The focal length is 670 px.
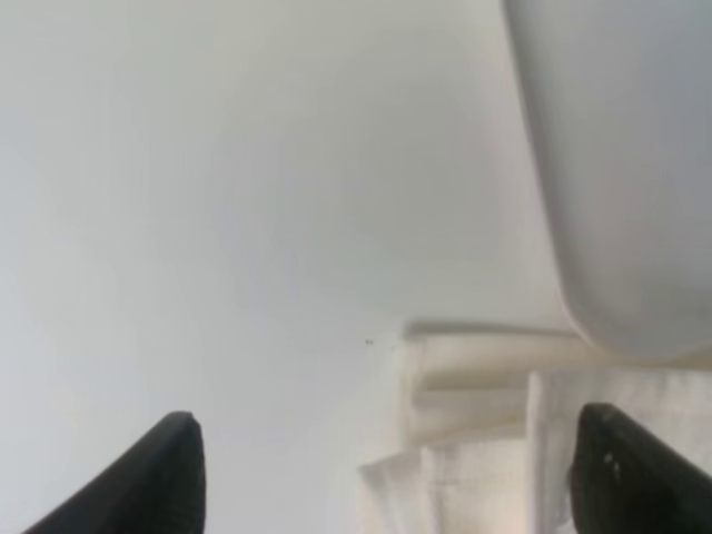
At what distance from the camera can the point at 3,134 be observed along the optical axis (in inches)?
8.13

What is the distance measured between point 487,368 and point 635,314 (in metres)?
0.053

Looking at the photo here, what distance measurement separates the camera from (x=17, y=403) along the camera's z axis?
221 mm

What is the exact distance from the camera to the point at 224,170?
0.706 feet

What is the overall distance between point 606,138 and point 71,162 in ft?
0.552

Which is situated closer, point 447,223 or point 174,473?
point 174,473

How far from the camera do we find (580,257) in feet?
0.739

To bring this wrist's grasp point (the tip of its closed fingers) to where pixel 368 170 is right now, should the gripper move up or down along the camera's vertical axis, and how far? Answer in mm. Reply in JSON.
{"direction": "up", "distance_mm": 63}

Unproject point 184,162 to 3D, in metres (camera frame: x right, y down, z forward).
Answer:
(-0.056, -0.034, 0.214)

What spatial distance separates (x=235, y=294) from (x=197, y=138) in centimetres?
5.1

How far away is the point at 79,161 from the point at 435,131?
0.367 ft

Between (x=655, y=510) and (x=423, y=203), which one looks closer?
(x=655, y=510)

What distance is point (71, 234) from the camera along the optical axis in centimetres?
21.4

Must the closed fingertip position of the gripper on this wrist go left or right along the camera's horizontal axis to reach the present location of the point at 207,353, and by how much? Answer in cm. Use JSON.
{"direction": "left", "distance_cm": 5.5}

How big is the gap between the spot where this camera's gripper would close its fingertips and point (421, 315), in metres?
0.109

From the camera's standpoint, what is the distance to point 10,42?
0.202 meters

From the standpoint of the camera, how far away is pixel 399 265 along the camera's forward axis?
0.227m

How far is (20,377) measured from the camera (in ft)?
0.722

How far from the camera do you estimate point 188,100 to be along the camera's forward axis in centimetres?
21.0

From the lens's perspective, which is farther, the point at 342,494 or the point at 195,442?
the point at 342,494

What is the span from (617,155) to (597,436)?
0.134 meters

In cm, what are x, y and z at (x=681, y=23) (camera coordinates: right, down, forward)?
(9.9, -7.7, 21.1)

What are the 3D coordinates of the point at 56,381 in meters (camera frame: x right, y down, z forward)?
(-0.100, 0.036, 0.221)

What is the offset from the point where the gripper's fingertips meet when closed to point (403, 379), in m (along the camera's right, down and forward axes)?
(0.011, 0.008, 0.112)

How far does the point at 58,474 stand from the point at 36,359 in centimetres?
4.0
